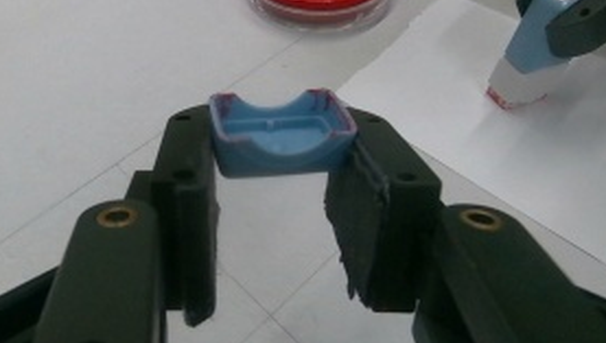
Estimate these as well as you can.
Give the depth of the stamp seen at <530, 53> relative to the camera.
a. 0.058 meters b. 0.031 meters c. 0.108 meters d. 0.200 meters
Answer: d.
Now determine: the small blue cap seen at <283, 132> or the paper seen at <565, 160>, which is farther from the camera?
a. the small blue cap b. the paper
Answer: b.
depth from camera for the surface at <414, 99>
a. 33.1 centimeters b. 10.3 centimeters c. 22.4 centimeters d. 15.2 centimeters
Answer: c.
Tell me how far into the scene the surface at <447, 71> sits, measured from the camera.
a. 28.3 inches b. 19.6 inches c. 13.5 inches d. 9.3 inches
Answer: d.
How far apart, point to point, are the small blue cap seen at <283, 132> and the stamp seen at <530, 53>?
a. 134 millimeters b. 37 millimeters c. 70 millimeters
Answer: a.
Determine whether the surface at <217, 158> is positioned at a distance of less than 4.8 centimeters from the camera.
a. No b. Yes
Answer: a.
